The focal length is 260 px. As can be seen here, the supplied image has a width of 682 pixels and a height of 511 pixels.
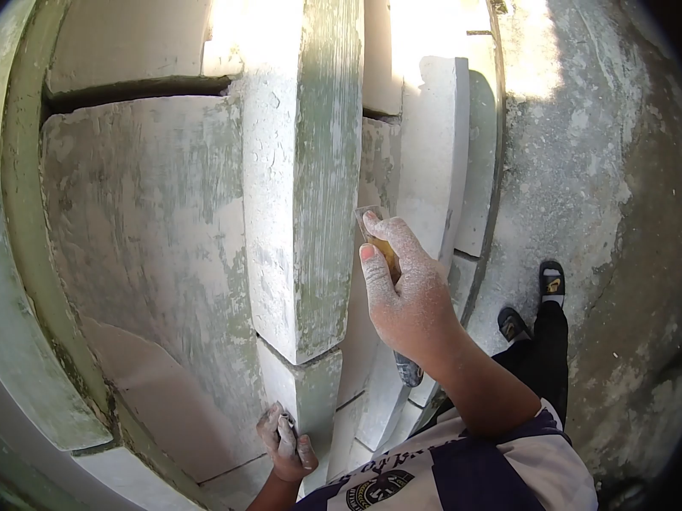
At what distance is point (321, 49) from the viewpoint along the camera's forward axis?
0.158 metres

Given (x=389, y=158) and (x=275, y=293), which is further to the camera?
(x=389, y=158)

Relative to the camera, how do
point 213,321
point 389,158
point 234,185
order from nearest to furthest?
point 234,185 → point 213,321 → point 389,158

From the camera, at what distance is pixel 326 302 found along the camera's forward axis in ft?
0.836

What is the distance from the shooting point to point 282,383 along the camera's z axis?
291mm

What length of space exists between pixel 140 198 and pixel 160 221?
0.095 ft

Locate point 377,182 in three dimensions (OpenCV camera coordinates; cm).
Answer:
(5.7, -11.3, 39.3)

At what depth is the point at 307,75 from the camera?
160 mm

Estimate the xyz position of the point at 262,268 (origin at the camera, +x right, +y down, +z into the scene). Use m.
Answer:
(-0.077, 0.012, 0.250)

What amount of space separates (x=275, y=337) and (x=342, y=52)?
28.8 cm

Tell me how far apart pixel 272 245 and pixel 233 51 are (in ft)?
0.654

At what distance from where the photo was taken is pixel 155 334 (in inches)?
8.34

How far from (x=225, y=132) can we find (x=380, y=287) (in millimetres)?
199

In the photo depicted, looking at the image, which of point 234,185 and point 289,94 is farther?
point 234,185

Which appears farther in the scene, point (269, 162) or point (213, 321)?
point (213, 321)

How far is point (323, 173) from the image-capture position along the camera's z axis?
7.96 inches

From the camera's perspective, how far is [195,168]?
20.1 cm

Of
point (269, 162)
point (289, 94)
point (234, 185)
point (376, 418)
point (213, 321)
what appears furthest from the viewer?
point (376, 418)

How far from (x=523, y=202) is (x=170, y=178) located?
1137 millimetres

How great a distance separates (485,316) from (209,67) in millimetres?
1293

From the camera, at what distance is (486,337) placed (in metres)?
1.079

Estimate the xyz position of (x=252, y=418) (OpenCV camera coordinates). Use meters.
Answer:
(-0.139, 0.265, 0.347)

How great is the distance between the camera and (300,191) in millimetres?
192
